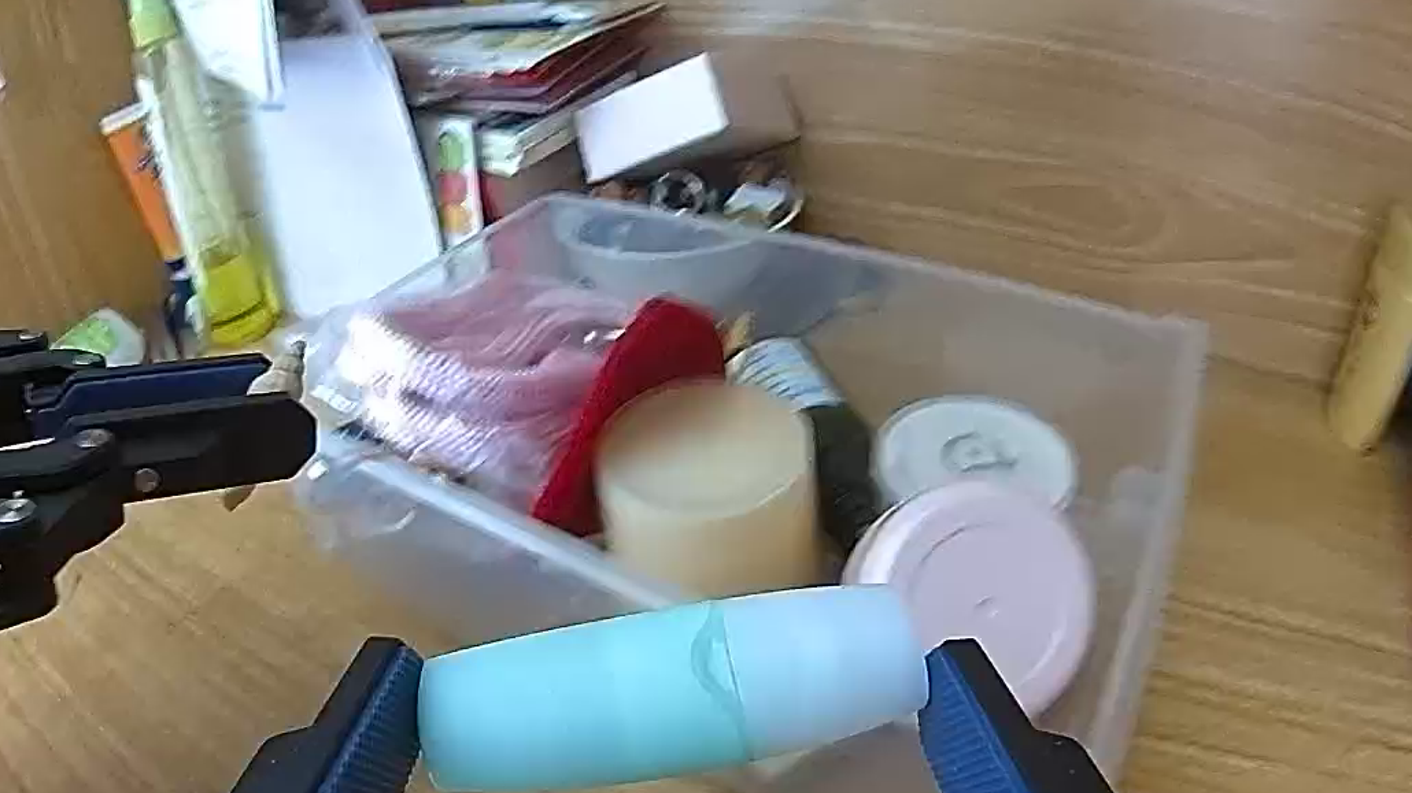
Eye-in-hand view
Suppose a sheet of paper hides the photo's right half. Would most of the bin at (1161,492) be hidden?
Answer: yes
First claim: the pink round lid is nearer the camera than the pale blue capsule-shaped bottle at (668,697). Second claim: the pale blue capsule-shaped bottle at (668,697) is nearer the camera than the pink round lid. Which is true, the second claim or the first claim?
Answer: the second claim
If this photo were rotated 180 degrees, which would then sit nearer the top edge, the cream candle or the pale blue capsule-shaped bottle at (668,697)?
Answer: the pale blue capsule-shaped bottle
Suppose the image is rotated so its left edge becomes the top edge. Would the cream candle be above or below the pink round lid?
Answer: above
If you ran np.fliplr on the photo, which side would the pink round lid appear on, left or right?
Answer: left
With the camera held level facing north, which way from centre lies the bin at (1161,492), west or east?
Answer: east
